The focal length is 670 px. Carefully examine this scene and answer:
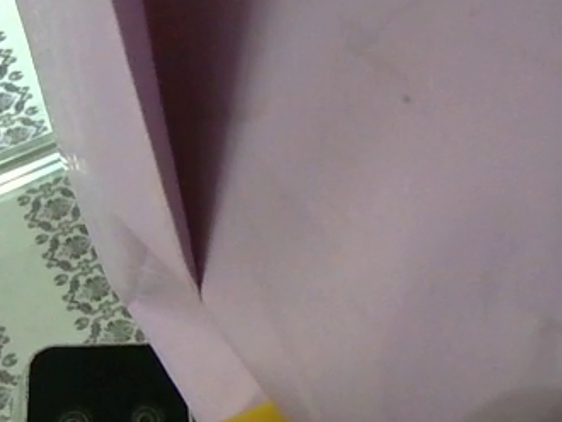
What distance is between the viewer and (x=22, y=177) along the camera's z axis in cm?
83.8

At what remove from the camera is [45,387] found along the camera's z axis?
19.0 centimetres

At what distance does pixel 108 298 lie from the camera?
777mm

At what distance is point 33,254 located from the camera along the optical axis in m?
0.805

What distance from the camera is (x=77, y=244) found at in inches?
31.92

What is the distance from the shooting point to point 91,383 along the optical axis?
19.5cm

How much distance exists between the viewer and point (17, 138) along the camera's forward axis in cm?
82.9

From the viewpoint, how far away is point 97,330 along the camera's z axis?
76.0cm
